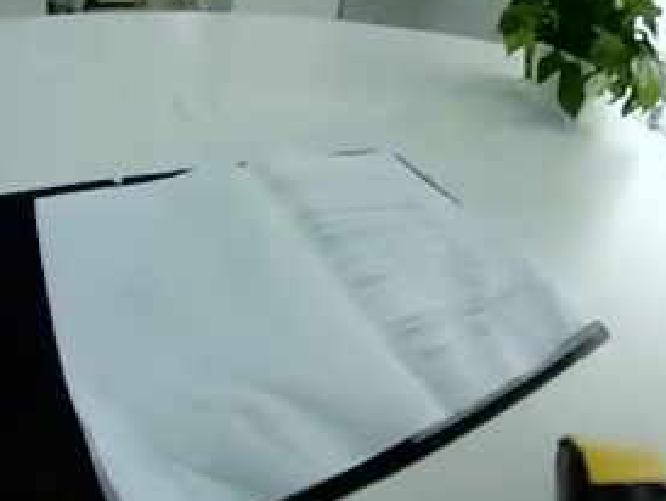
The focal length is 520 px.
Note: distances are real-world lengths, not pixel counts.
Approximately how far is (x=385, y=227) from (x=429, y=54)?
0.83 meters

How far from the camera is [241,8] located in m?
2.69

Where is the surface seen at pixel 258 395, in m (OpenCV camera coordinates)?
(-0.039, 0.079, 0.269)

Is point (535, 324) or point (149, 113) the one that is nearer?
point (535, 324)

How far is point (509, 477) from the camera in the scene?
25.9 centimetres

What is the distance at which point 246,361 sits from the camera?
11.26 inches

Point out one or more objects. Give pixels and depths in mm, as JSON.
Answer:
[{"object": "potted plant", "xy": [587, 27], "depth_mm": 790}]

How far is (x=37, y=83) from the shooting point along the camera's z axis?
56.4 cm

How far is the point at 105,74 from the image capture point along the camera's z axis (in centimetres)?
62.5

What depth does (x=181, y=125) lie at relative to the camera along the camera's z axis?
20.89 inches

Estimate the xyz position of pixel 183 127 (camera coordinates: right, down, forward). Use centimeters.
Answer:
(-16.1, -13.3, 52.7)

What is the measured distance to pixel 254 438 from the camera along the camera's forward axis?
246mm

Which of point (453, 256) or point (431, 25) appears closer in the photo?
point (453, 256)

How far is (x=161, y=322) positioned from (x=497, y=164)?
18.94 inches

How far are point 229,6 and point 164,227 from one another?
2724 mm

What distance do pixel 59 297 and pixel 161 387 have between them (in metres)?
0.10

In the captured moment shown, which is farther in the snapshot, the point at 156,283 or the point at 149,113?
the point at 149,113

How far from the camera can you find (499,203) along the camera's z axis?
536 millimetres
